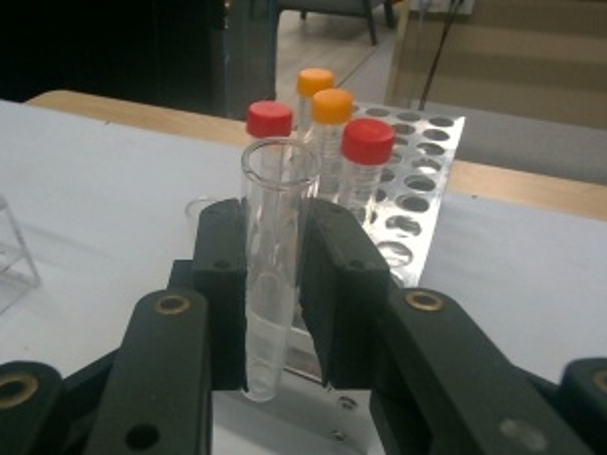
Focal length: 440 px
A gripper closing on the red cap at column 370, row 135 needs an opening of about 2 cm.
